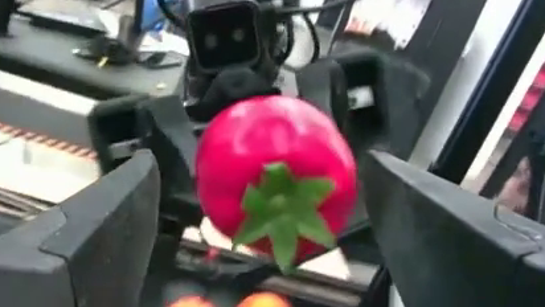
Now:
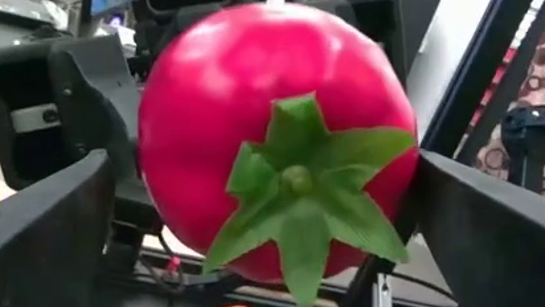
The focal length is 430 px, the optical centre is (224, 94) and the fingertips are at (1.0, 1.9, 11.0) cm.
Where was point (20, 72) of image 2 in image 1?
[115, 118]
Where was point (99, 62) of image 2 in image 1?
[168, 115]
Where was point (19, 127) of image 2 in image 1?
[115, 155]
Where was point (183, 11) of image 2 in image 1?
[222, 71]
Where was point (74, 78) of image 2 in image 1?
[152, 126]
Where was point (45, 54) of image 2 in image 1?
[133, 109]
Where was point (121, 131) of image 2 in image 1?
[182, 163]
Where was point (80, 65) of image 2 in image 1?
[155, 117]
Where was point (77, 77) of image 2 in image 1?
[154, 125]
